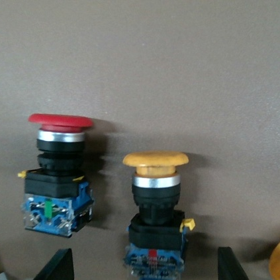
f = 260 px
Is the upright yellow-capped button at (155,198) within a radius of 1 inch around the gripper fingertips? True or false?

false

